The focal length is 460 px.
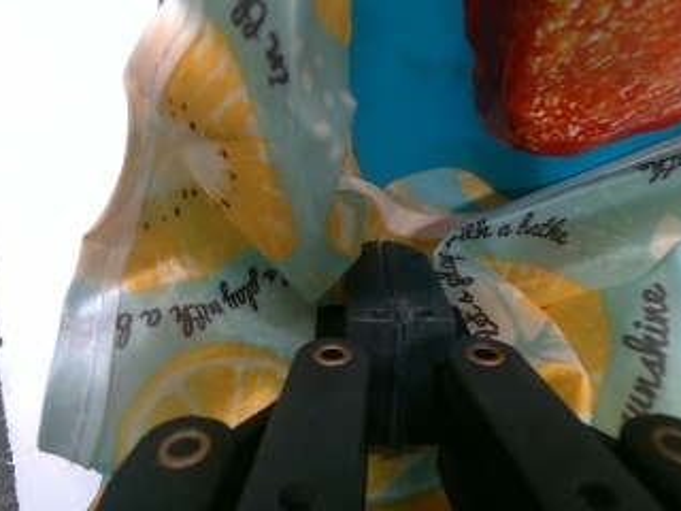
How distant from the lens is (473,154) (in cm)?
12.4

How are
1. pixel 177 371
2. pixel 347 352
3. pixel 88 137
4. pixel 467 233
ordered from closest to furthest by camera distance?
pixel 347 352 < pixel 177 371 < pixel 467 233 < pixel 88 137

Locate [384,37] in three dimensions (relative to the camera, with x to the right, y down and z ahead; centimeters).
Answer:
(1.1, -5.6, 11.8)

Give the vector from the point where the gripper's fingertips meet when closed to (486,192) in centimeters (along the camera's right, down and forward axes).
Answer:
(2.9, -2.3, 0.4)

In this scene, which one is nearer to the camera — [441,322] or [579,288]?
[441,322]

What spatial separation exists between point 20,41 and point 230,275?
131 mm

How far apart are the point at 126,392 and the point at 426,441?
58mm

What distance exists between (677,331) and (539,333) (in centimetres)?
3.3

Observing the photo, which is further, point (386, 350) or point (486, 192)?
point (486, 192)

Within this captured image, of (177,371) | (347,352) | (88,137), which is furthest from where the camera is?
(88,137)

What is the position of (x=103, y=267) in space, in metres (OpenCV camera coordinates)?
(-0.050, 0.003, 0.097)

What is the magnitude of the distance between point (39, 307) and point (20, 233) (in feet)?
0.08

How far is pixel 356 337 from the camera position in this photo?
0.260 feet

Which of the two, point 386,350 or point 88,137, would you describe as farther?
point 88,137

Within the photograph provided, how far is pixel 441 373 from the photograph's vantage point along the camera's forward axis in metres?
0.08

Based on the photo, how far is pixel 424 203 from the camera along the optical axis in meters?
0.11

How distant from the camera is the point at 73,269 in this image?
11.1 cm

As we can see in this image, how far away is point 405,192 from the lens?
0.11 meters

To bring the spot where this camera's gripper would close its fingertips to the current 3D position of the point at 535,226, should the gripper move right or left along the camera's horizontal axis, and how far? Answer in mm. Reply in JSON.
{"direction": "right", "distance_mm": 39}

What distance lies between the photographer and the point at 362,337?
0.259ft

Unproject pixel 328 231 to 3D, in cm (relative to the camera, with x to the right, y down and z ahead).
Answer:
(-0.2, -0.5, 8.9)

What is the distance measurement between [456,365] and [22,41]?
0.580 feet

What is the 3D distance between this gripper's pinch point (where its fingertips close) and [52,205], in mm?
93

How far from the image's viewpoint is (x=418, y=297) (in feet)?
0.28

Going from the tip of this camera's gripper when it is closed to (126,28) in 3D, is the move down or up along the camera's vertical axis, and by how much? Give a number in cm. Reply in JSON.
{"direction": "up", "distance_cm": 8.4}

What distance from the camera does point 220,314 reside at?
95mm

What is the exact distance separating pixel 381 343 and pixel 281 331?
0.03m
